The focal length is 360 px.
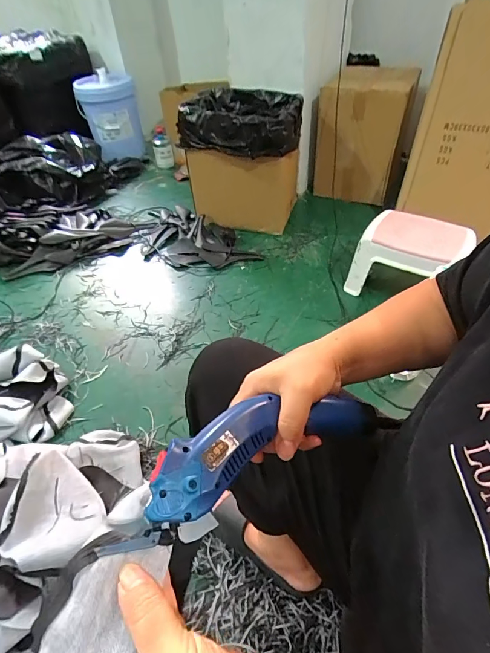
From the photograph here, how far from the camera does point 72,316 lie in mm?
1155

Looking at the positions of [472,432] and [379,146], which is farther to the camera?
[379,146]

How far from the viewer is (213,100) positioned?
1305mm

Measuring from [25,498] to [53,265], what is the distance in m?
0.896

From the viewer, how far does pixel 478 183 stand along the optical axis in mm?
1156

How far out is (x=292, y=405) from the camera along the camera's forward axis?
11.56 inches

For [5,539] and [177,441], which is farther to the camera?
[5,539]

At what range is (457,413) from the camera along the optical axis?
0.238 meters

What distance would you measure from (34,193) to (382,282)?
4.919 feet

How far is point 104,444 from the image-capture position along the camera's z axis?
813mm

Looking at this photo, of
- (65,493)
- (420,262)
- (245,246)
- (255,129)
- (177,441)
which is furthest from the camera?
(245,246)

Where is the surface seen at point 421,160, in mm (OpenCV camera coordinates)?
(600, -563, 1217)

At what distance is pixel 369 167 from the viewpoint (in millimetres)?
1467

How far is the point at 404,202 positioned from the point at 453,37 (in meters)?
0.476

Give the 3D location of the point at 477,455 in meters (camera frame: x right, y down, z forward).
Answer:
(0.142, 0.079, 0.220)

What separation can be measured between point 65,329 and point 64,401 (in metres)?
0.300

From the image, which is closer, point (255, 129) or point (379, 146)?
point (255, 129)

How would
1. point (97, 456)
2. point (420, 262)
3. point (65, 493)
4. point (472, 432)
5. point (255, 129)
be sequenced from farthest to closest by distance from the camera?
1. point (255, 129)
2. point (420, 262)
3. point (97, 456)
4. point (65, 493)
5. point (472, 432)

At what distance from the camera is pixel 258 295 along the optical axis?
46.48 inches

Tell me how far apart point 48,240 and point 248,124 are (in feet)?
2.694

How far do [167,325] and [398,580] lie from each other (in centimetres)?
92.0

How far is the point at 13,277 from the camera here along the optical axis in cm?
128.1

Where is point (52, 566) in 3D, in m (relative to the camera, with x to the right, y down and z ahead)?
(-0.317, 0.397, 0.593)
